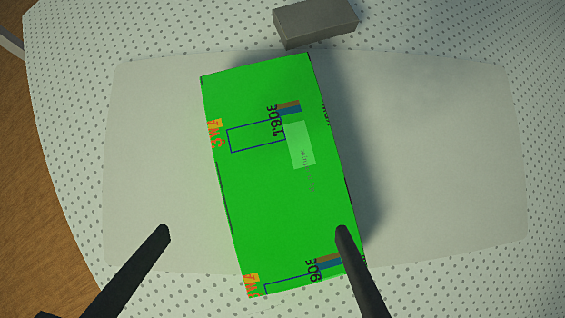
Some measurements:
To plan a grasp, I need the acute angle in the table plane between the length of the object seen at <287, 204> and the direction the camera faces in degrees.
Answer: Roughly 16 deg
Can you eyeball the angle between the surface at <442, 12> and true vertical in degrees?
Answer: Roughly 90 deg
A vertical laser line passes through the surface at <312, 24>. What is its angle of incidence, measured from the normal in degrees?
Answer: Roughly 0 deg
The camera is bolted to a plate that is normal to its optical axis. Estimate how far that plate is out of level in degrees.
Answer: Roughly 9 deg
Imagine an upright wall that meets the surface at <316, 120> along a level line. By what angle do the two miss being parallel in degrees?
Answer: Roughly 90 deg
